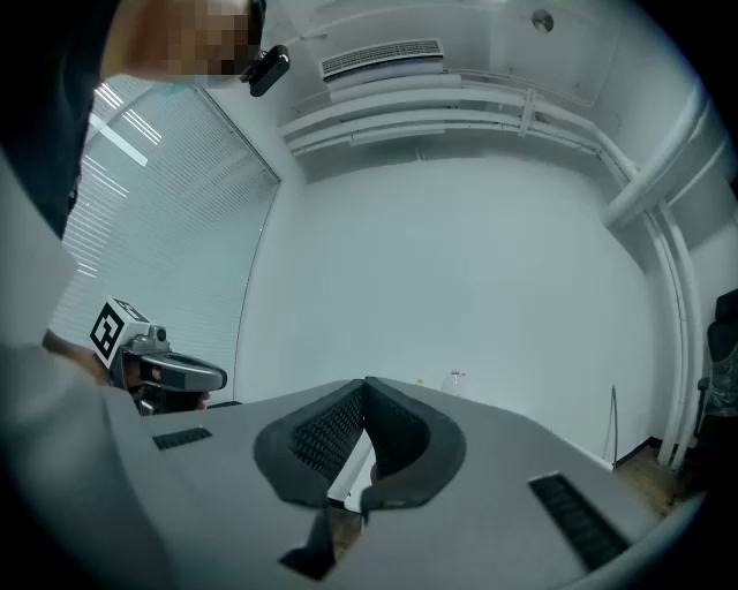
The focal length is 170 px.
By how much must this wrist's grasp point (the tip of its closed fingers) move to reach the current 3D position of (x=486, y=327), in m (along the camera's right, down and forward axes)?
(0.642, 0.144, 0.734)

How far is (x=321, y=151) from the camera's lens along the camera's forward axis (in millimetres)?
1606

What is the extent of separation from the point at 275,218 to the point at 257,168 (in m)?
0.39

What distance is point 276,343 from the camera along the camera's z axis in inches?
43.01

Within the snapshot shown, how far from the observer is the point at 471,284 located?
0.92 metres

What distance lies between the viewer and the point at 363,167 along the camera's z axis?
1384 millimetres

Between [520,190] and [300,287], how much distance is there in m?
1.84

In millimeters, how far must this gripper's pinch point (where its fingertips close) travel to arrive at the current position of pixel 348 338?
923

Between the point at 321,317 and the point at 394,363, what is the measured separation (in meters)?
0.53

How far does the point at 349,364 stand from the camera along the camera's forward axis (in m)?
0.95

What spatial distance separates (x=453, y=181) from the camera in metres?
1.14

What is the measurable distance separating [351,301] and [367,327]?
0.19 meters

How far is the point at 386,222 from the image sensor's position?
1156mm

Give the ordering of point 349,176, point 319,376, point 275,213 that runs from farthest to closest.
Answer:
point 349,176
point 275,213
point 319,376

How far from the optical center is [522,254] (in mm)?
883

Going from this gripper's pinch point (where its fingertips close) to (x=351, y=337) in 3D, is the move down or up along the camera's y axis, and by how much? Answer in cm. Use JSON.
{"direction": "down", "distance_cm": 21.1}

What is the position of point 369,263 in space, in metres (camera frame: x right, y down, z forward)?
(-0.002, -0.183, 1.099)

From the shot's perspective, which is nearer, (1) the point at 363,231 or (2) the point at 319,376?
(2) the point at 319,376

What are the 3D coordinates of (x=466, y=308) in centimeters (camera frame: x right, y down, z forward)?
(53.7, 9.1, 89.4)

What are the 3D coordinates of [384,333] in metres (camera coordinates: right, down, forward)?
(0.083, 0.234, 0.959)

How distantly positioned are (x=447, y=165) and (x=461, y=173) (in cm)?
14.7

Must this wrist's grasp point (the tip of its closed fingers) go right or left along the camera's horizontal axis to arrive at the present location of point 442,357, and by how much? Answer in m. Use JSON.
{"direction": "right", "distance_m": 0.392}

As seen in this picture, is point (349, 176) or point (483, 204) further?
point (349, 176)

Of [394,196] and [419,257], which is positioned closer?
[419,257]

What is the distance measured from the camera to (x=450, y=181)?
1.15 meters

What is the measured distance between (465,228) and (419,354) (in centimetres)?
84.2

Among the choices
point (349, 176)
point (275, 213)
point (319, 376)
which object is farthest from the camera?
point (349, 176)
